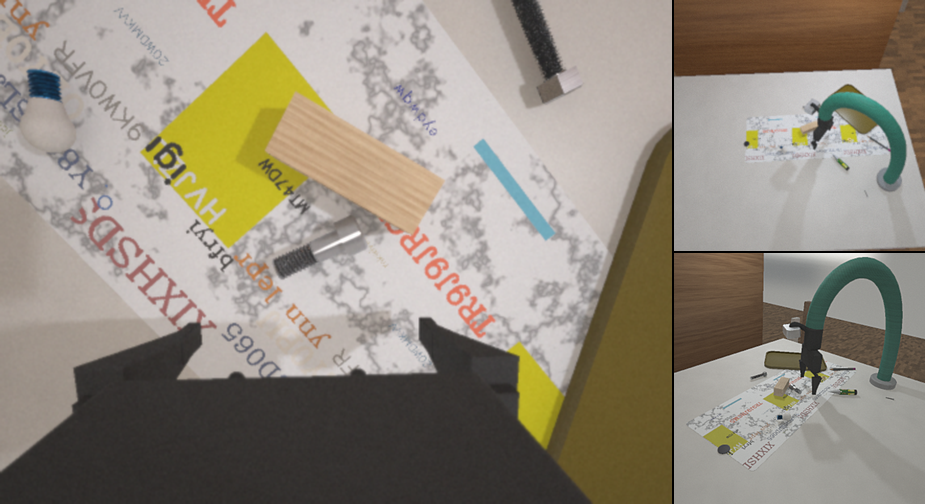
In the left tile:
Is the bulb located at (46, 115) less than 30 cm from the camera? Answer: Yes.
Is the block located at (353, 165) less than 30 cm from the camera? Answer: Yes.
Is the bolt located at (323, 249) less than 20 cm from the camera? Answer: Yes.
Is the spot at (464, 89) less than 10 cm from the camera? Answer: No.
Is the spot at (244, 163) less than 40 cm from the camera? Answer: Yes.
Is the spot at (341, 5) less than 20 cm from the camera? Answer: Yes.
Depth of the spot at (81, 159) from the viewer? I need it in centimetres. Tell me briefly. Answer: Somewhere near 16.8 cm.
